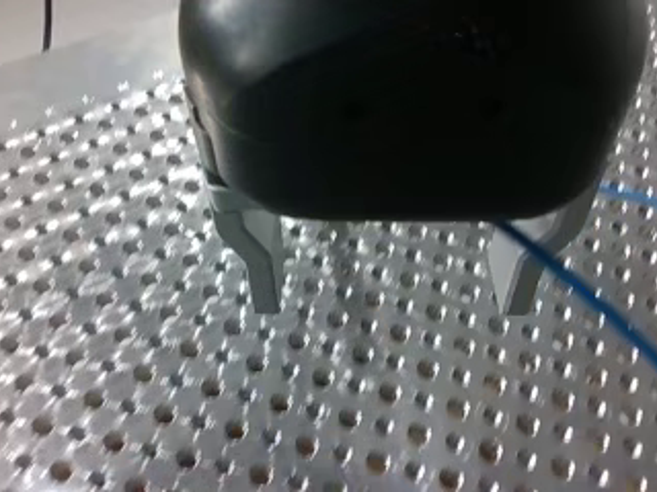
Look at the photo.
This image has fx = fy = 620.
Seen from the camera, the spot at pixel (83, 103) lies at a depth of 34.3 cm.
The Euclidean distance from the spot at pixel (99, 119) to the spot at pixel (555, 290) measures 24.8 cm.
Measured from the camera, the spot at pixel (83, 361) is 25.6 cm away.
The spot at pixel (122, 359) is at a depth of 25.8 cm.
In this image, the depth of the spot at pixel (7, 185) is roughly 30.8 cm.
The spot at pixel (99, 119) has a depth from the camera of 33.7 cm.
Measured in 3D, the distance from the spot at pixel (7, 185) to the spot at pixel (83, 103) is 6.4 cm.
